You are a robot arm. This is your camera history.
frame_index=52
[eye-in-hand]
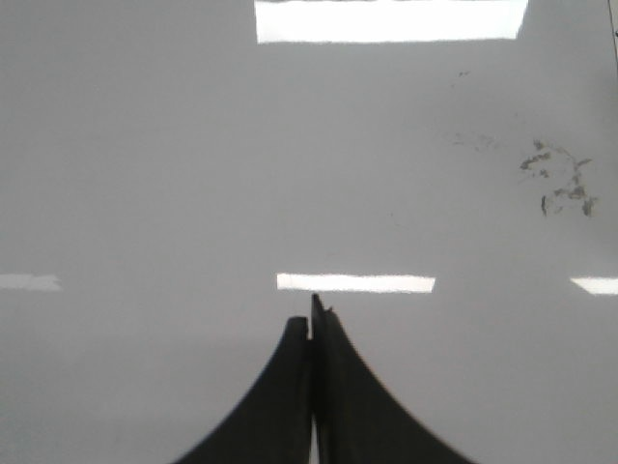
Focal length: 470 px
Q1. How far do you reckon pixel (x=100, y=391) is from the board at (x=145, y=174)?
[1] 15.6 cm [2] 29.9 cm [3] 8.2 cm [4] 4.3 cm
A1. 1

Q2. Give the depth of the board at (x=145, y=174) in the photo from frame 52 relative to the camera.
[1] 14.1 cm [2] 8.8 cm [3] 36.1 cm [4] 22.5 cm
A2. 3

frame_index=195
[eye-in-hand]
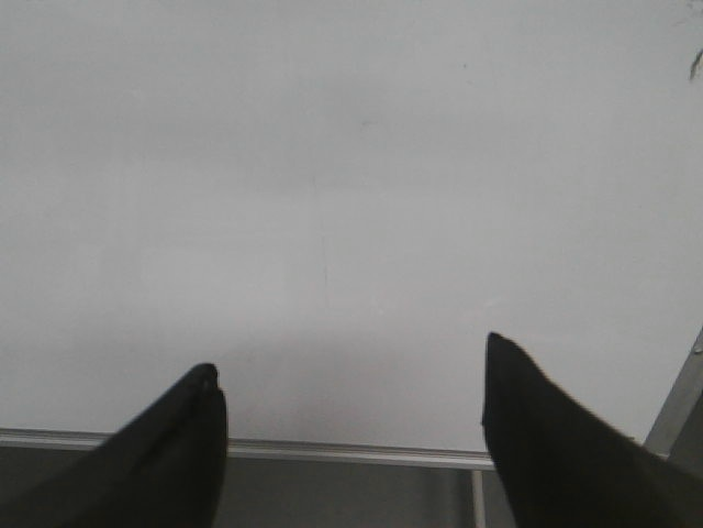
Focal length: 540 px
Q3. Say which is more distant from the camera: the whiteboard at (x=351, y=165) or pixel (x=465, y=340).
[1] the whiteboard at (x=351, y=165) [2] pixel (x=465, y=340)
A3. 2

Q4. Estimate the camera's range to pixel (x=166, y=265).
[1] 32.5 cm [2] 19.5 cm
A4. 1

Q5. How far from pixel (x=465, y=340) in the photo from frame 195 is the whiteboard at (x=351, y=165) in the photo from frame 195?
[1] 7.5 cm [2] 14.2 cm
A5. 2

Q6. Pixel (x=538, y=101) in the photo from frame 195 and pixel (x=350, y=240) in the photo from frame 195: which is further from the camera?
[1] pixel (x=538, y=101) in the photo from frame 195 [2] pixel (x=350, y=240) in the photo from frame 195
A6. 2

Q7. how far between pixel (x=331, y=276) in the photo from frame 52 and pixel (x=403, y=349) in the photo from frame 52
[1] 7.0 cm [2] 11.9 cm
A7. 1

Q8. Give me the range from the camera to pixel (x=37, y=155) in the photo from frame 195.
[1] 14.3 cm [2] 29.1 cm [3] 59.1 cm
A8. 2

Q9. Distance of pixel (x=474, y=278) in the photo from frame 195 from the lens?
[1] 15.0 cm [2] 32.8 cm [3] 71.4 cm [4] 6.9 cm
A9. 2

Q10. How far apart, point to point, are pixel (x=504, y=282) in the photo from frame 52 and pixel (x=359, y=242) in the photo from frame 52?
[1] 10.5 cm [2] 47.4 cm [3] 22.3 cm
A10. 1

